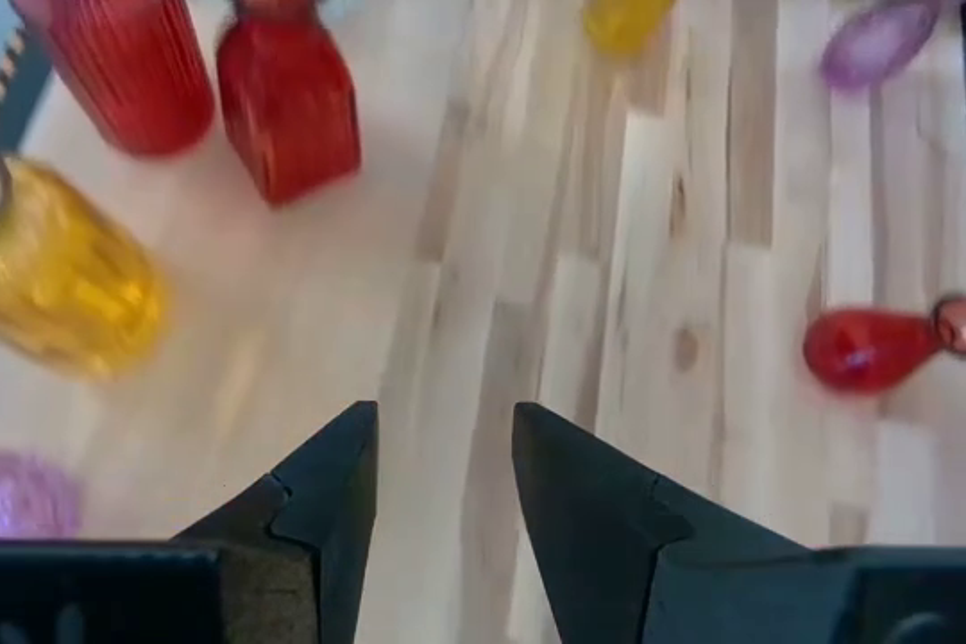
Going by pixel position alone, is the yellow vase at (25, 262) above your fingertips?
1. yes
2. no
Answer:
1. yes
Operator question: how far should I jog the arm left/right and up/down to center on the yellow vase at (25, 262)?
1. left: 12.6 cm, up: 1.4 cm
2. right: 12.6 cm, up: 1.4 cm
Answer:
1. left: 12.6 cm, up: 1.4 cm
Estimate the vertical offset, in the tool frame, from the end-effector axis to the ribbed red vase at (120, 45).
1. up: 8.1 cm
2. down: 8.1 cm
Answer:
1. up: 8.1 cm
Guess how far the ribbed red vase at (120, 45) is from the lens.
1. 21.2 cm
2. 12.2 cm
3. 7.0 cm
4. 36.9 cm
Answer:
1. 21.2 cm
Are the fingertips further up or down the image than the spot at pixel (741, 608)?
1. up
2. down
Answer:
1. up
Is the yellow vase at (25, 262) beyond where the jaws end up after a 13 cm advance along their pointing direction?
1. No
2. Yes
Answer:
1. No
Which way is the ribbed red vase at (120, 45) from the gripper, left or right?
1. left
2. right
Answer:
1. left
